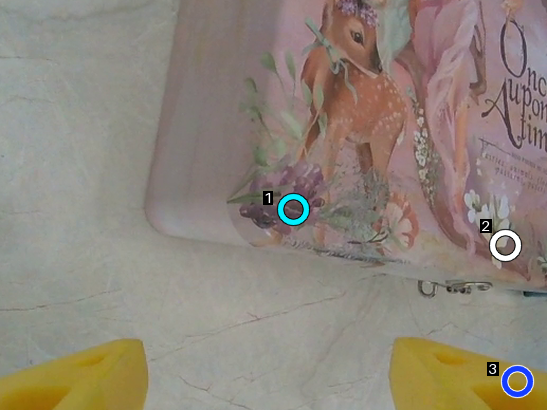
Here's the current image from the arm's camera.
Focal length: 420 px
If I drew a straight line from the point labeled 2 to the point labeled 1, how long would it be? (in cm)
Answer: 11.9 cm.
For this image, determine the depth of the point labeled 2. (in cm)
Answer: 17.9 cm.
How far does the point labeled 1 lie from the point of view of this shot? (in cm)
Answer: 10.8 cm.
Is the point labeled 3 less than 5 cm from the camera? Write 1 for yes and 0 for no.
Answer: 0
